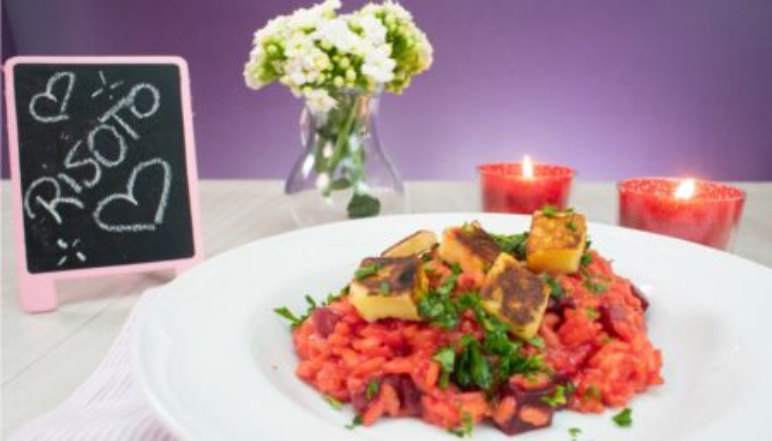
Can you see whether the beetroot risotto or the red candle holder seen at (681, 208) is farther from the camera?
The red candle holder
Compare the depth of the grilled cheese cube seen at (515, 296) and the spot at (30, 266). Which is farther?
The spot at (30, 266)
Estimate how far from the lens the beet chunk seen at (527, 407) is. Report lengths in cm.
Approximately 36.9 centimetres
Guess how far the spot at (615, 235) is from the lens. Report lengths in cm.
Approximately 51.5 centimetres
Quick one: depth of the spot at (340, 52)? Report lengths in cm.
Approximately 55.1 centimetres
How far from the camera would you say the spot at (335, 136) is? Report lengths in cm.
Approximately 59.6 centimetres
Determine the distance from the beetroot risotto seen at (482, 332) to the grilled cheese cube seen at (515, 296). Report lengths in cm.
Approximately 1.8 centimetres
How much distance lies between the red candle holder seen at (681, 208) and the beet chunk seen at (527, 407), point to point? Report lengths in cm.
Approximately 19.7 centimetres
